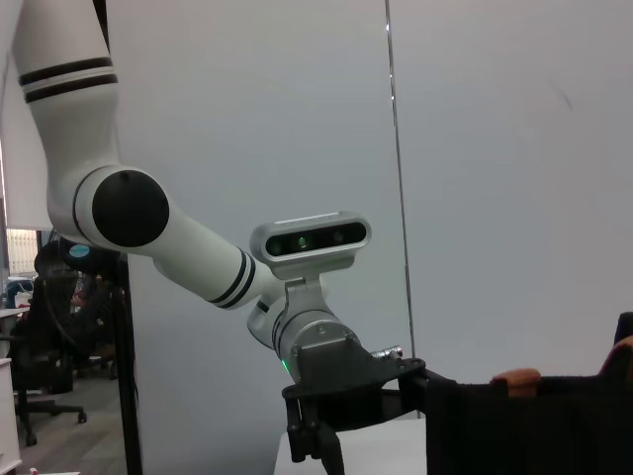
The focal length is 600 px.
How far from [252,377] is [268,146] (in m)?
0.308

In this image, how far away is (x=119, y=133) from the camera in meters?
0.770

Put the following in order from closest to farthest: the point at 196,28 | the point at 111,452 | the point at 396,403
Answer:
1. the point at 396,403
2. the point at 196,28
3. the point at 111,452

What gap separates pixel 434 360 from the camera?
31.95 inches

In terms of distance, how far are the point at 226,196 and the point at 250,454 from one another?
1.139ft

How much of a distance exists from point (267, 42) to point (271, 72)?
0.039 meters

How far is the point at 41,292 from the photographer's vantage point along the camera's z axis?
2.445m

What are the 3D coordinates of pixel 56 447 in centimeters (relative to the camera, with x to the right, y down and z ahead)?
(-100.9, 79.1, 229.0)

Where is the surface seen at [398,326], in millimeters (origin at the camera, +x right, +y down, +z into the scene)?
(101, 117, 806)

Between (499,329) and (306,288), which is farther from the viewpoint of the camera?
(499,329)

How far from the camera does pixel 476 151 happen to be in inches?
31.54

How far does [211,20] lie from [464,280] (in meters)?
0.473

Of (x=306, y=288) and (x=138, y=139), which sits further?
(x=138, y=139)

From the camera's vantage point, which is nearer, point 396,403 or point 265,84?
point 396,403

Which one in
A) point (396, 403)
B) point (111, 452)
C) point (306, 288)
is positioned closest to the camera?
point (396, 403)

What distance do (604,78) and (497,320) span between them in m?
0.354

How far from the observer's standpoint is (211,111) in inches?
30.48

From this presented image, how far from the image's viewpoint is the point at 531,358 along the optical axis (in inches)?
32.19

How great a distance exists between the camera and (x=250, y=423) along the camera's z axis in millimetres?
807

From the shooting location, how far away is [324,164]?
78.8 cm

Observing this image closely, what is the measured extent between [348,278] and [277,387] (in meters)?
0.175

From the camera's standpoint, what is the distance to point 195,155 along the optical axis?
77.7 centimetres

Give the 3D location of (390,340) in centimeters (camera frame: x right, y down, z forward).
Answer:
(9.0, 13.8, 80.7)
